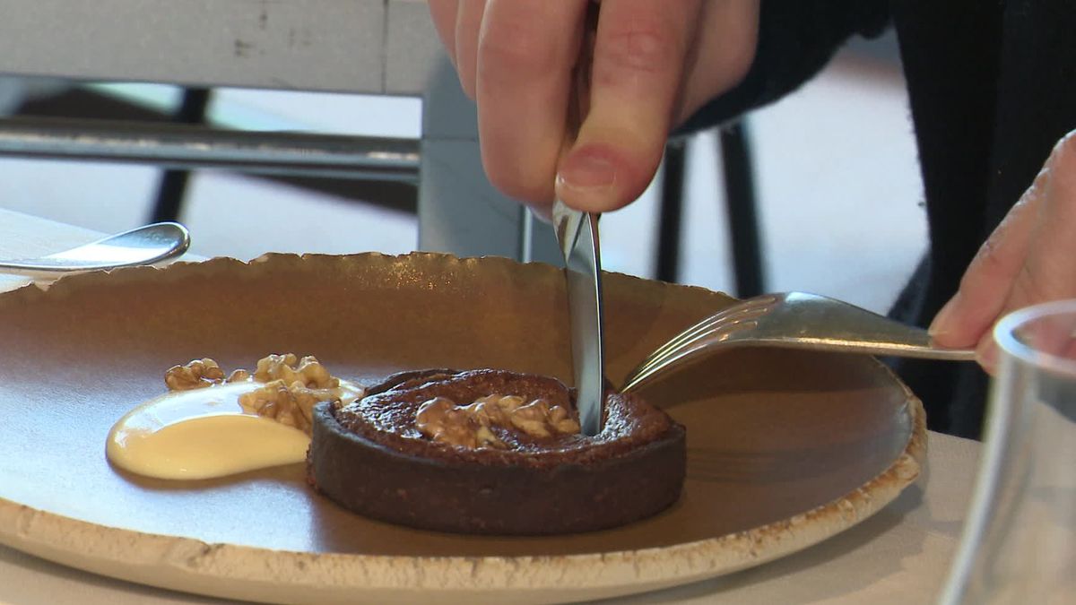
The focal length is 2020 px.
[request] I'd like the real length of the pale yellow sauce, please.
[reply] 0.059 meters.
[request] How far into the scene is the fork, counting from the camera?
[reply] 0.478 meters.
